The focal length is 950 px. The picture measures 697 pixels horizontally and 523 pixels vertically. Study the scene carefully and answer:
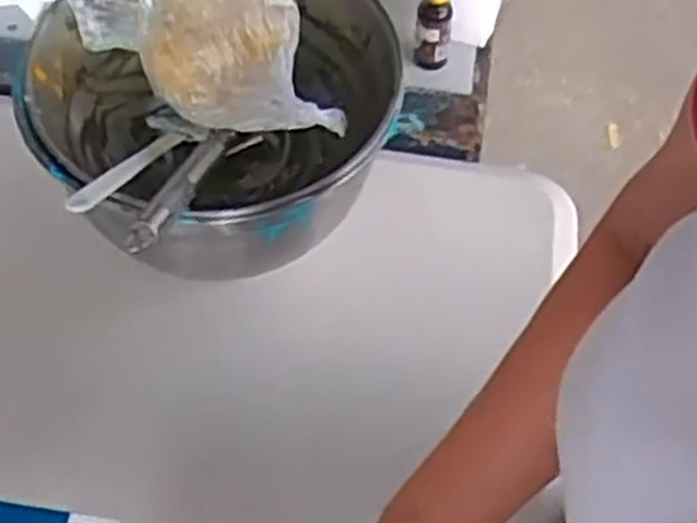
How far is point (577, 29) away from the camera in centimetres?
205.6

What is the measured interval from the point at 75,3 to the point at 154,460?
0.33 metres

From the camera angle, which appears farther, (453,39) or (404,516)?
(453,39)

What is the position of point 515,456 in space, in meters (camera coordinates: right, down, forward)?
(0.083, 0.097, 0.475)

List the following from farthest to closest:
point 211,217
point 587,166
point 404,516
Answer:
1. point 587,166
2. point 211,217
3. point 404,516

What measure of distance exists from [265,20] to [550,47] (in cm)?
148.8

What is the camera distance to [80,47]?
692 mm

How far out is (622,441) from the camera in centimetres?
30.3

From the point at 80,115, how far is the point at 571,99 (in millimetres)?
1497

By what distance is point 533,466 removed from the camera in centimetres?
47.3

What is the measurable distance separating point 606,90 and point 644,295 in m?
1.81

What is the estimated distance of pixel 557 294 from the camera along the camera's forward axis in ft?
1.59

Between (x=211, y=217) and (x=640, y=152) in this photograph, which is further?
(x=640, y=152)

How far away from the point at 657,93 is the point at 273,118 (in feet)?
5.42

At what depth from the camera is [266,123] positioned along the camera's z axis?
23.42 inches

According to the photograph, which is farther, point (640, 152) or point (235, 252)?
point (640, 152)

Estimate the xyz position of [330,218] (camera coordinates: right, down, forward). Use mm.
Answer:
(-12, -30, 669)

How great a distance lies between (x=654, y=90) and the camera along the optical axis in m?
2.06

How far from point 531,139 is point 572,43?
249 mm

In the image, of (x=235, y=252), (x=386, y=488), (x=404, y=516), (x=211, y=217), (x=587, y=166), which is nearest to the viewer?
(x=404, y=516)

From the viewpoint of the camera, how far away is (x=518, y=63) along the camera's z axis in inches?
78.34

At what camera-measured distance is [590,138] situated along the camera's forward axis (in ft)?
6.54

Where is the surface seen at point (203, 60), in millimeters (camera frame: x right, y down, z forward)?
(-96, -133, 630)
